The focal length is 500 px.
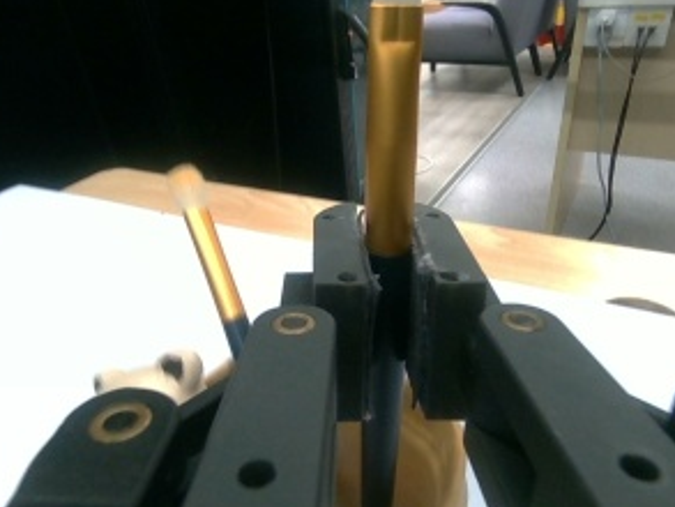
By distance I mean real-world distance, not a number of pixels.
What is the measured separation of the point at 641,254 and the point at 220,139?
1267mm

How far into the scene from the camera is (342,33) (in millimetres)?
1351

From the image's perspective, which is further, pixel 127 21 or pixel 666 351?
pixel 127 21

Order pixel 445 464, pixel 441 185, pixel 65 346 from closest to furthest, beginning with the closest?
pixel 445 464 → pixel 65 346 → pixel 441 185

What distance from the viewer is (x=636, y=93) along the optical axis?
3.998 feet

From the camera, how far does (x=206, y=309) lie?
299mm

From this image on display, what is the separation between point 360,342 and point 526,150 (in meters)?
2.414

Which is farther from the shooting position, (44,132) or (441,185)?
(441,185)

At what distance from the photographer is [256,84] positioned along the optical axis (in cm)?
130.9

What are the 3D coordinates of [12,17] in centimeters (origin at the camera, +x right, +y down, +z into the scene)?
(-69.2, -50.3, 107.5)

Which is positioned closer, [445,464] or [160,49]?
[445,464]

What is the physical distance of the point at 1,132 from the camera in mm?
1093

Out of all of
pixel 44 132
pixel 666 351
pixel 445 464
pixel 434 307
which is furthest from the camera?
pixel 44 132

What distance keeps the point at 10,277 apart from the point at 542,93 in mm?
3234

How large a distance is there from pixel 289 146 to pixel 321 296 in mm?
1362

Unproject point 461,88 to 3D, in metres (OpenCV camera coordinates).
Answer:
(0.830, -1.098, 3.347)

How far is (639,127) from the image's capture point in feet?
4.108

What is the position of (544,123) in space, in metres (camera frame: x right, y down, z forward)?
(1.073, -0.673, 2.585)

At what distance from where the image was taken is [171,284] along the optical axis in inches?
12.87

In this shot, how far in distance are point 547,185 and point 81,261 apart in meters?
1.910

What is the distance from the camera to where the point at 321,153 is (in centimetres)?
144.6

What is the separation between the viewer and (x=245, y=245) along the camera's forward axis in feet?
1.187

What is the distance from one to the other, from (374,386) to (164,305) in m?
0.232
